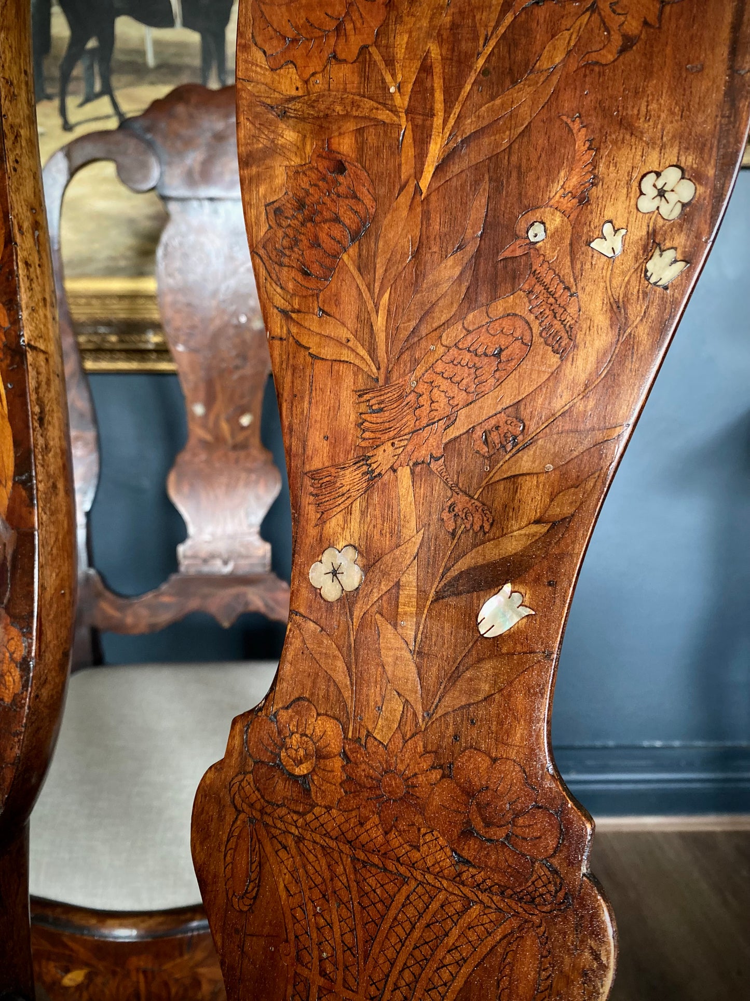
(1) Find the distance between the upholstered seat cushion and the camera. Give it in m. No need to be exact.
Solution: 0.83
